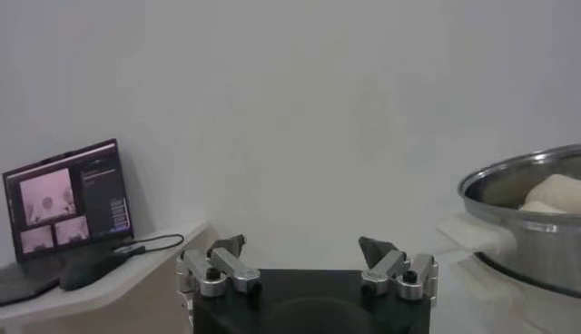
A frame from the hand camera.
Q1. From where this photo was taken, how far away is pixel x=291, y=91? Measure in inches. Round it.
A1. 27 in

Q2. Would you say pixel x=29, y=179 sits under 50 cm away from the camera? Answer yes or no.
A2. no

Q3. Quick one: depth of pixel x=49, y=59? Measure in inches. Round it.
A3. 31 in

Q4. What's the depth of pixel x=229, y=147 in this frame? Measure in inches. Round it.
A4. 29 in

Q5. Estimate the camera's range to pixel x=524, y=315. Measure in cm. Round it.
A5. 30 cm

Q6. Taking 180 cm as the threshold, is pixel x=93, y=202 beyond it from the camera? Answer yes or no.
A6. no

